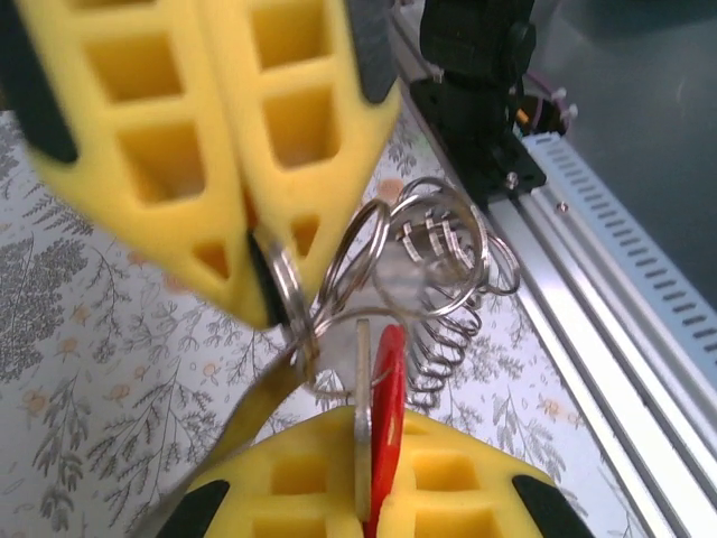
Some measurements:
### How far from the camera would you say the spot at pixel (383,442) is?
It's about 6.1 cm away.

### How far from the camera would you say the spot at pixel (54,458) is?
It's about 29.6 cm away.

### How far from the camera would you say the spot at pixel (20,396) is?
It's about 32.6 cm away.

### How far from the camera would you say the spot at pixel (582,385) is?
It's about 29.7 cm away.

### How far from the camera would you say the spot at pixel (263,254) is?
It's about 6.4 cm away.

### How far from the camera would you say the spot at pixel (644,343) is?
It's about 30.8 cm away.

